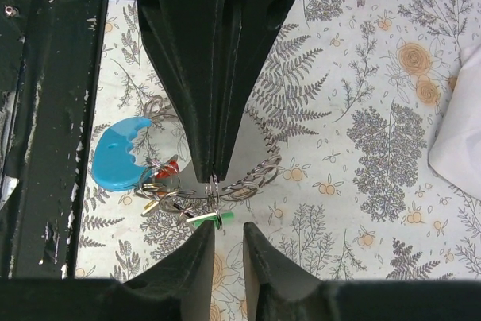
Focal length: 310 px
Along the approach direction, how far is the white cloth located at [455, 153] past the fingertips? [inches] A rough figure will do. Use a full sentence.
The white cloth located at [455, 153] lies ahead of the gripper tips, along the gripper axis, by 6 in.
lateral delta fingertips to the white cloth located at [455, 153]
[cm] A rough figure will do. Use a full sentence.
The horizontal offset in the image from the tool tip to the white cloth located at [455, 153] is 22 cm right.
